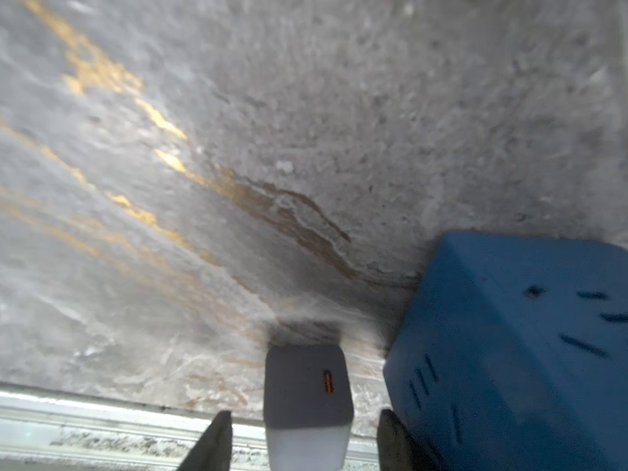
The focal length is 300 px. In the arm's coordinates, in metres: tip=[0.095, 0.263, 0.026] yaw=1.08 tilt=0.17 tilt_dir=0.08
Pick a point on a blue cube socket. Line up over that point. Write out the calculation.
Blue cube socket: pixel (564, 372)
Spot straight below the gripper: (311, 429)
Error right in the picture ≈ 0.039 m
Error up in the picture ≈ 0.054 m
Picture right, in the arm's axes = (cos(yaw), sin(yaw)) = (cos(1.08), sin(1.08)) = (0.471, 0.882)
Picture up, in the arm's axes = (-sin(yaw), cos(yaw)) = (-0.882, 0.471)
Move = error right * picture right + error up * picture up = 0.039 * (0.471, 0.882) + 0.054 * (-0.882, 0.471) = (-0.029, 0.060) m
New position = tip + move = (0.095, 0.263) + (-0.029, 0.060) = (0.066, 0.323) m
Distance to move = sqrt((-0.029)^2 + 0.060^2) = 0.067 m
Already lined up (within 0.02 m)? 0.067 >= 0.02, so no
